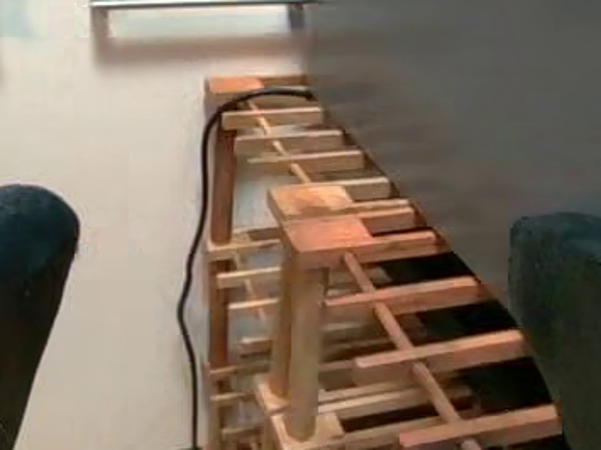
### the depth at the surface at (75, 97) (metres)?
approximately 0.617 metres

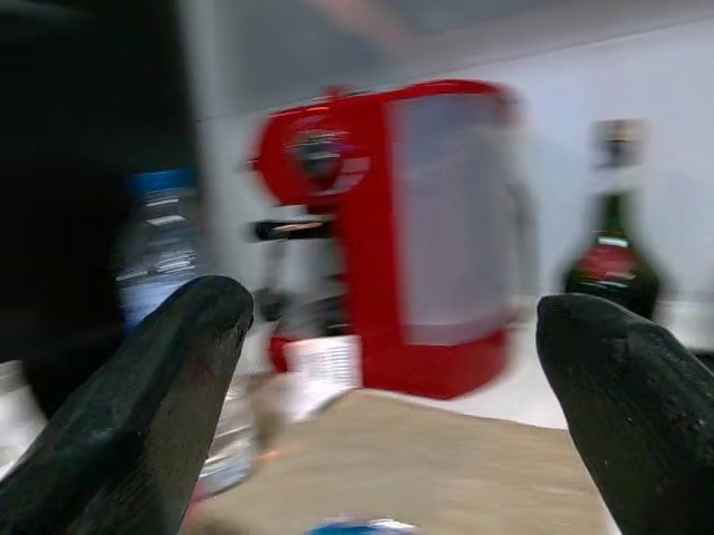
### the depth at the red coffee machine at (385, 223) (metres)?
approximately 0.406 metres

